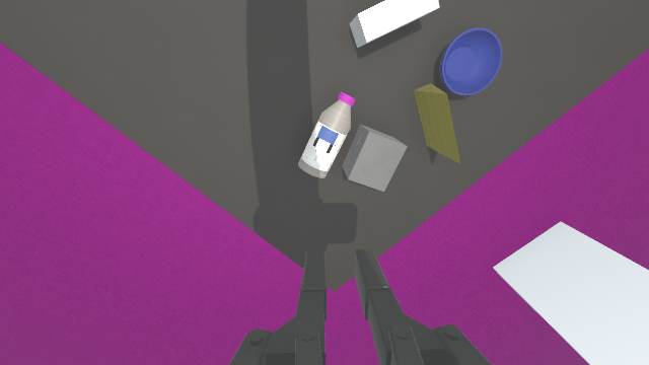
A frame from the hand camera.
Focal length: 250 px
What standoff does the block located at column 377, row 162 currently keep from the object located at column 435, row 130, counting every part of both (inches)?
2.4
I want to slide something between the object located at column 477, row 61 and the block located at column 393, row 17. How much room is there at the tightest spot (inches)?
2.4
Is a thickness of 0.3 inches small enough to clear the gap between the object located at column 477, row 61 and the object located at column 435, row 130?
yep
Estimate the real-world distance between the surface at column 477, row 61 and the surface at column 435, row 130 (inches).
5.9
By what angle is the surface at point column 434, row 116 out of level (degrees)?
90
